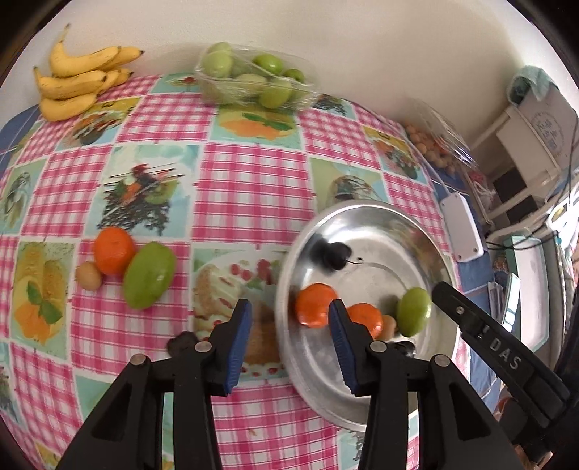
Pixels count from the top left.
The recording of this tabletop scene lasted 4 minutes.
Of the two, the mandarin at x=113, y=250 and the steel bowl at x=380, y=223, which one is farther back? The steel bowl is more distant.
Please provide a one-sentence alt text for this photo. Two black gripper arms reach over a checked, fruit-patterned tablecloth with fruit, a metal bowl and a bunch of bananas.
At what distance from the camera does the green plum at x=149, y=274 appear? 13.5 centimetres or so.
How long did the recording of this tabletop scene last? The recording lasted 4 minutes.
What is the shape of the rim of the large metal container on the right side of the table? The rim of the metal container is round.
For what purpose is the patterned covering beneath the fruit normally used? Covering and protecting a table.
